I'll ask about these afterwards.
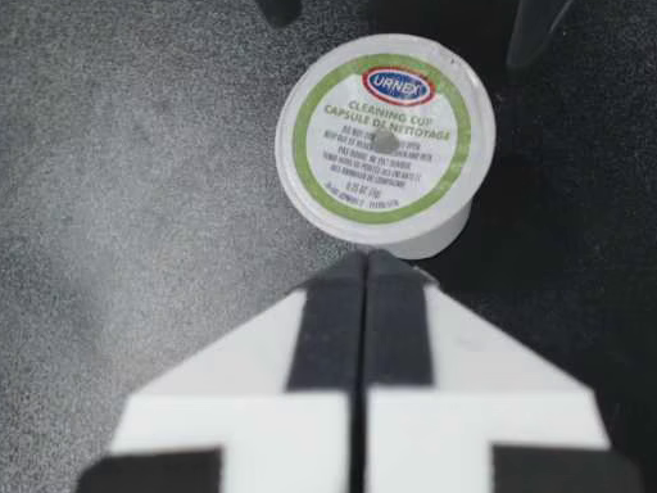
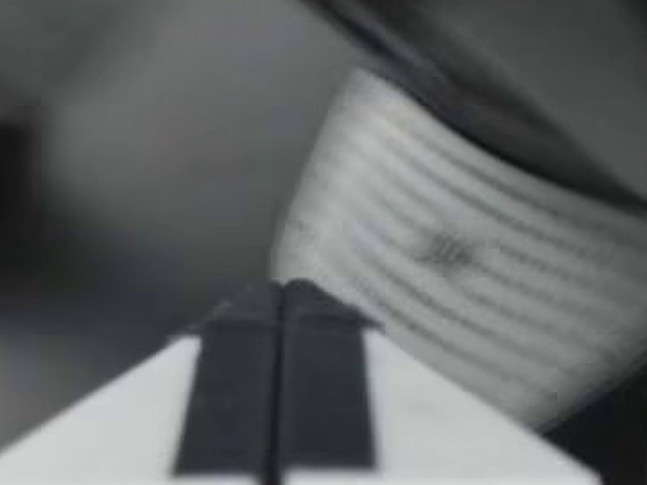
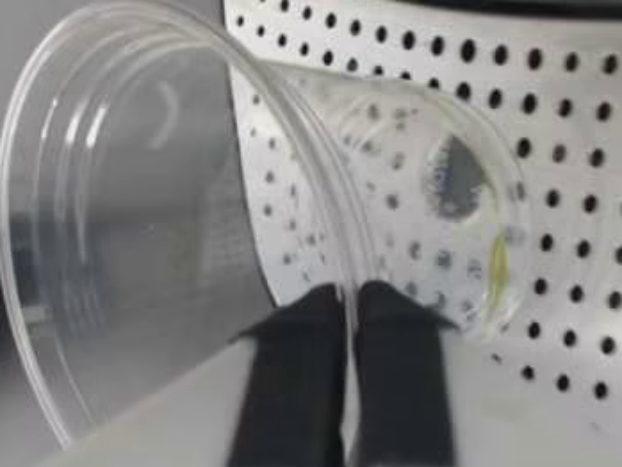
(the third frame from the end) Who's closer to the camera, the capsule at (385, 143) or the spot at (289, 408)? The spot at (289, 408).
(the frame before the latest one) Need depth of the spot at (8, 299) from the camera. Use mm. 614 millimeters.
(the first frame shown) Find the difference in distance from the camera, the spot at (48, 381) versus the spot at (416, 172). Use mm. 47 millimeters.
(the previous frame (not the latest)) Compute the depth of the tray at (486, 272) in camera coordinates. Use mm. 364 millimeters.
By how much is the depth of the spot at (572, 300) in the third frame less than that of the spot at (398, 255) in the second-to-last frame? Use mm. 170 millimeters.
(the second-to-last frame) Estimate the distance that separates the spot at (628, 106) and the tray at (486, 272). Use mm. 117 millimeters.
